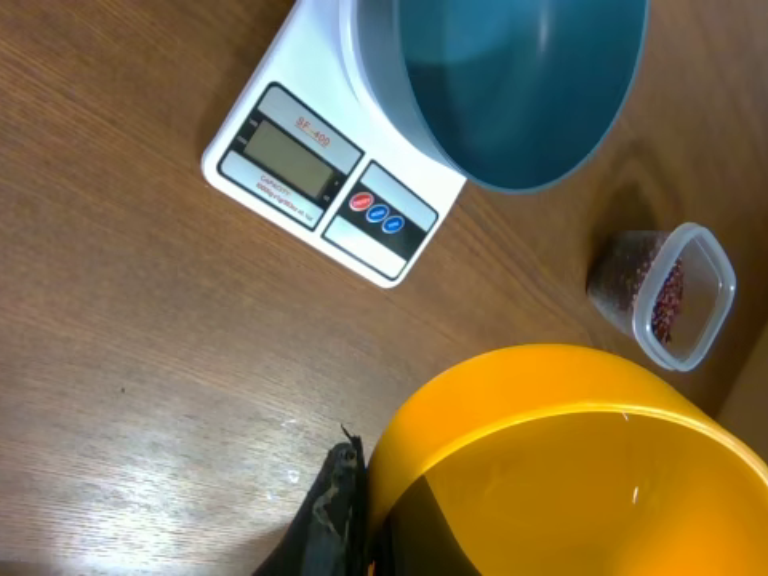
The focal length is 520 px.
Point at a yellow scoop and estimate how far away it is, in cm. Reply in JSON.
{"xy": [591, 479], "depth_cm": 11.1}
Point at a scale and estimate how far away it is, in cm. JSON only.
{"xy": [309, 159], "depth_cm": 29.1}
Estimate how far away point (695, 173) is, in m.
0.569
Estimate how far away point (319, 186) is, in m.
0.300
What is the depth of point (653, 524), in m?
0.109
